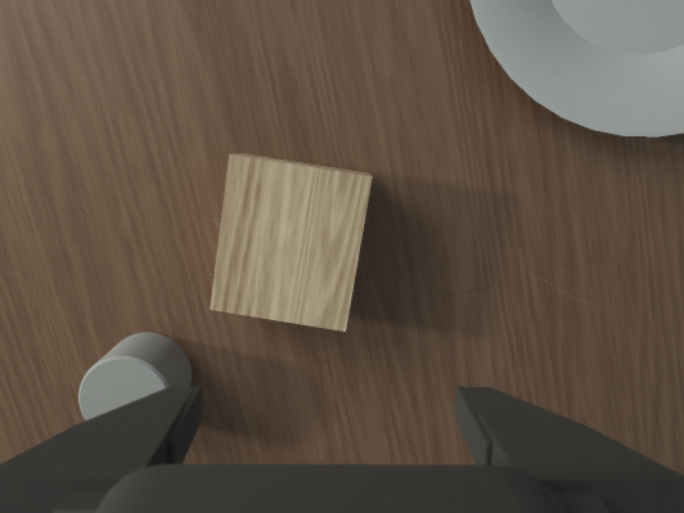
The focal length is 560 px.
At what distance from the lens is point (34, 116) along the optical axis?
249 millimetres

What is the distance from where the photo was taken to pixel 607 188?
255 mm

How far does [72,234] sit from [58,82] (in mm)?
69

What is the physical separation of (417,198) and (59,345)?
0.187m

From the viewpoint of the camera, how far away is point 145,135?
0.822 ft

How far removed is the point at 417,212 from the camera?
25.7cm

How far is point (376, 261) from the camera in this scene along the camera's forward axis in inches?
10.31

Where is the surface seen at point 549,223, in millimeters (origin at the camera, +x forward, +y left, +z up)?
(258, -94, 15)

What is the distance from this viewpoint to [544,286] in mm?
264

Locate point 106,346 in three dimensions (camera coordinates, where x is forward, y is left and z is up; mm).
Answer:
(270, 115, -44)

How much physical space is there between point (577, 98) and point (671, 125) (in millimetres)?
40

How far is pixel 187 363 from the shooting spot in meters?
0.267

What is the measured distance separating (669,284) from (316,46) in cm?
19.3

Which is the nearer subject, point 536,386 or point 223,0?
point 223,0

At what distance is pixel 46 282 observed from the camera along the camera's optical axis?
0.264 m

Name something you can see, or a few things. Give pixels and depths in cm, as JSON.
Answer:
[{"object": "block", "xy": [289, 241], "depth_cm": 22.8}, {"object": "cylinder", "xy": [133, 373], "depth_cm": 23.7}]
